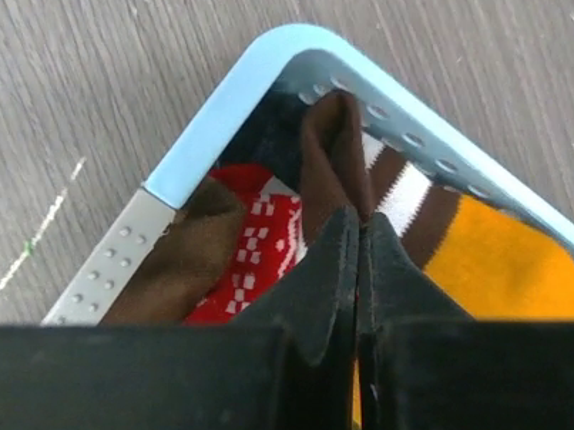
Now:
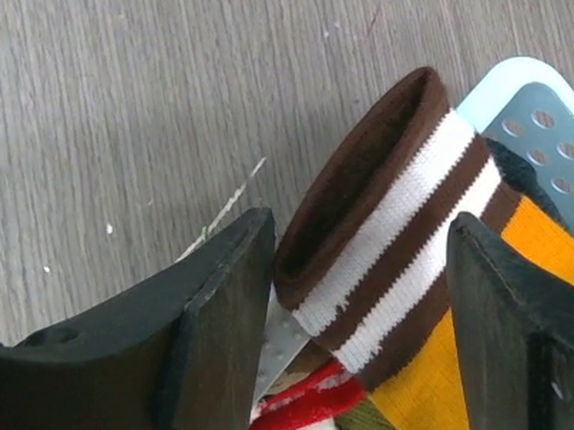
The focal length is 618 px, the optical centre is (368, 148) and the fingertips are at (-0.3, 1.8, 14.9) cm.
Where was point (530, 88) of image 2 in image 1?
[307, 56]
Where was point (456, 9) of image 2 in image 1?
out of view
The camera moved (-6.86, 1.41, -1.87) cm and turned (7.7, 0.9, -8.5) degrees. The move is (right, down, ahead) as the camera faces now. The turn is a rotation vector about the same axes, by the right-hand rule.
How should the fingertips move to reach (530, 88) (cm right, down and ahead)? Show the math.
Same point in image 1: (307, 56)
Lens distortion: small
Corrected for the turn = (307, 56) rotated by (-7.7, -0.9, 8.5) degrees = (306, 131)
Shift in x = 306 - 530 = -224 px
Pixels from centre = 306 - 368 = -62 px
Depth = (focal length * move right - pixels from centre * move ahead) / shift = (618 * (-6.86) - (-62) * (-1.87)) / (-224) = (-4239.48 - 115.94) / (-224) = -4355.42 / (-224) = 19.4 cm
Right of the camera = (x - centre x) * depth / focal length = (530 - 368) * 19.4 / 618 = 5.1 cm
Down from the camera = (y - centre y) * depth / focal length = (88 - 148) * 19.4 / 618 = -1.9 cm
Offset = (right, down, depth) - fingertips = (5.1, -1.9, 19.4) - (-0.3, 1.8, 14.9) = (5.4, -3.7, 4.5) cm
Is that point where the fingertips would close? no
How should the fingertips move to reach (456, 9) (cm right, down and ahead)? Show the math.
Same point in image 1: out of view, so can't triangulate
Estimated depth ≈ 28.5 cm
Right of the camera = (x - centre x) * depth / focal length = (456 - 368) * 28.5 / 618 = 4.1 cm
Down from the camera = (y - centre y) * depth / focal length = (9 - 148) * 28.5 / 618 = -6.4 cm
Offset = (right, down, depth) - fingertips = (4.1, -6.4, 28.5) - (-0.3, 1.8, 14.9) = (4.4, -8.2, 13.6) cm
Is that point where the fingertips would close? no
